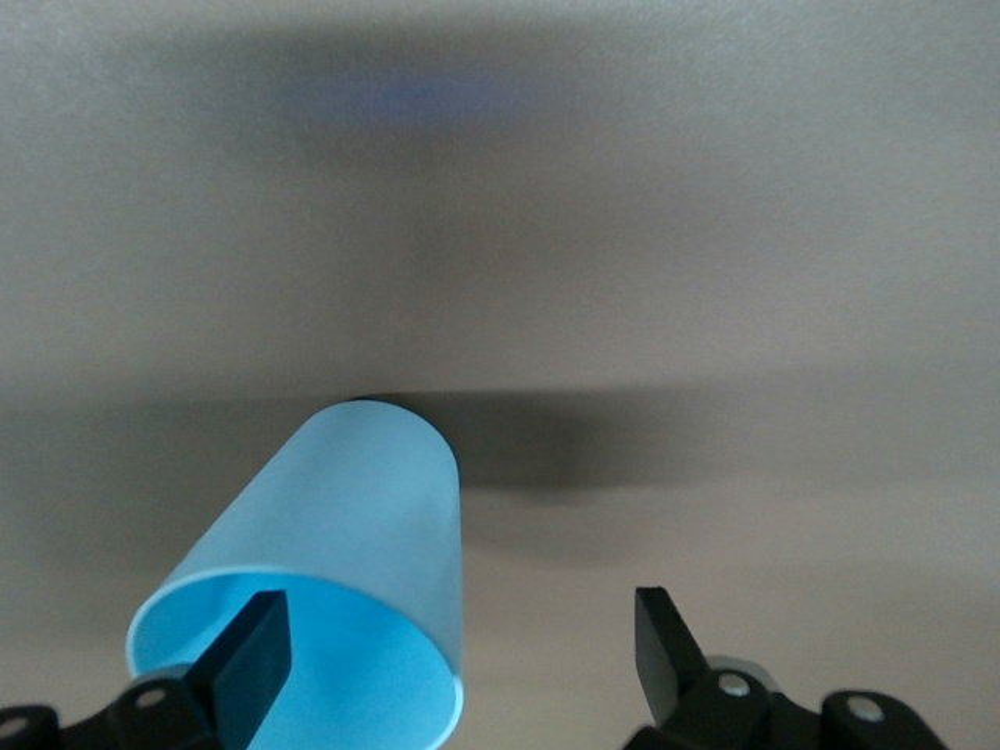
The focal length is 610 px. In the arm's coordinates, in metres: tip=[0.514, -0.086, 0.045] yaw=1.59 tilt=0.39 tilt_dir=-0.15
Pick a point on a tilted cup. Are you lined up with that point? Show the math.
Tilted cup: pixel (336, 547)
Where the gripper would land: (464, 597)
Offset right in the picture ~ -0.023 m
Offset up in the picture ~ 0.038 m
Picture right, in the arm's axes = (cos(yaw), sin(yaw)) = (cos(1.59), sin(1.59)) = (-0.019, 1.000)
Picture up, in the arm's axes = (-sin(yaw), cos(yaw)) = (-1.000, -0.019)
Move = offset right * picture right + offset up * picture up = -0.023 * (-0.019, 1.000) + 0.038 * (-1.000, -0.019) = (-0.038, -0.024) m
Goal = tip + move = (0.514, -0.086) + (-0.038, -0.024) = (0.476, -0.110) m
Distance to move = sqrt((-0.038)**2 + (-0.024)**2) = 0.045 m
Lined up (within 0.02 m)? 0.045 >= 0.02, so no
